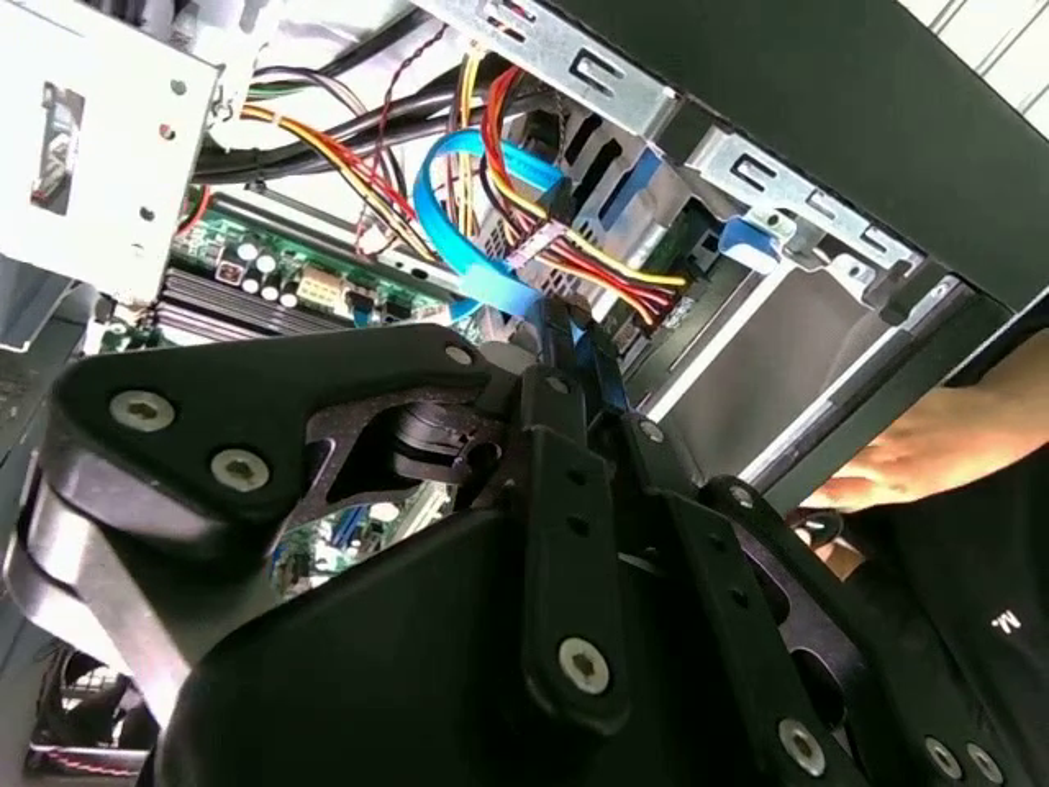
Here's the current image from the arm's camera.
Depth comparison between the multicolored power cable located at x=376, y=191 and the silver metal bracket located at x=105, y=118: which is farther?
multicolored power cable
